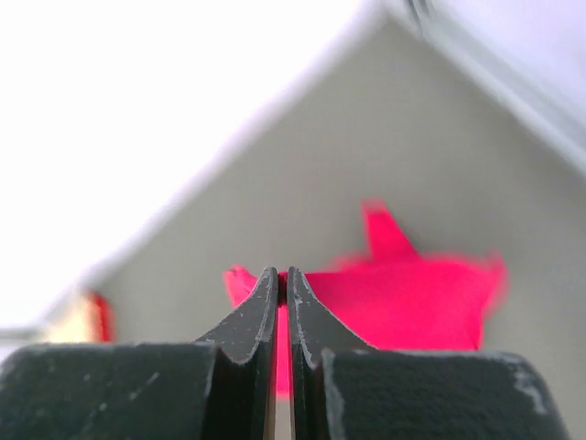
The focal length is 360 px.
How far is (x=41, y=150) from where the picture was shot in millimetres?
582

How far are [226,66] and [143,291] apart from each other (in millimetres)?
543

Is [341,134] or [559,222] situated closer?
[559,222]

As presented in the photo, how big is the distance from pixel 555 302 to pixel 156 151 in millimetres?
663

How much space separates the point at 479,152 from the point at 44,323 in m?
1.095

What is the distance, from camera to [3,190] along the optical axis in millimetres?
607

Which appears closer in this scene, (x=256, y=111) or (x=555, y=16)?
(x=555, y=16)

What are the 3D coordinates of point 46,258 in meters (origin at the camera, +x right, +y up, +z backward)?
(-0.536, -0.078, -0.771)

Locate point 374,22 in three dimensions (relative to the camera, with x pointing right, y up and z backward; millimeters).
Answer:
(150, 367, -652)

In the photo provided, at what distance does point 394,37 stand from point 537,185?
1.247 ft

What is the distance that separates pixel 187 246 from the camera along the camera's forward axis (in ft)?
2.626

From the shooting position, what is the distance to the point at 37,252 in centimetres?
74.8

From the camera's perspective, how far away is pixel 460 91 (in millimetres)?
559

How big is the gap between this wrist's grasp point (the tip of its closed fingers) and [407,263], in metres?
0.398

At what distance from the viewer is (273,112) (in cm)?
71.8

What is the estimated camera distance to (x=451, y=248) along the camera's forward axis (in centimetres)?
49.6

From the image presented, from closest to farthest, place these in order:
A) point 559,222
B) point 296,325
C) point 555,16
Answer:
point 296,325
point 555,16
point 559,222

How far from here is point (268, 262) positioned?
662 mm

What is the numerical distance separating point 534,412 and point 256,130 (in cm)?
74.0

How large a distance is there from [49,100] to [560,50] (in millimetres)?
681

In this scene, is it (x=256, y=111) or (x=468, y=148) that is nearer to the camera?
(x=468, y=148)

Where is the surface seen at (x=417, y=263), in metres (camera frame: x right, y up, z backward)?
(0.174, -0.057, -0.503)

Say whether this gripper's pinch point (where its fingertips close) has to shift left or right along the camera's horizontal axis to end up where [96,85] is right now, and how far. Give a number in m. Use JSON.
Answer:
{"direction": "left", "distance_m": 0.295}

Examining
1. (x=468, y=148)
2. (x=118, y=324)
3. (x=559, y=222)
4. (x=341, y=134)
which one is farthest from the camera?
(x=118, y=324)

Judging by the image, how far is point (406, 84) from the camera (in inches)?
24.26

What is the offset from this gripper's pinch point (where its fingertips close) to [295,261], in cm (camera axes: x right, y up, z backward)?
(0.8, -4.7, -48.2)

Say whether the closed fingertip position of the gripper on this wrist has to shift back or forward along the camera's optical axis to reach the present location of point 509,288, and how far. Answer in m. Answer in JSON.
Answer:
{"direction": "forward", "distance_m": 0.296}
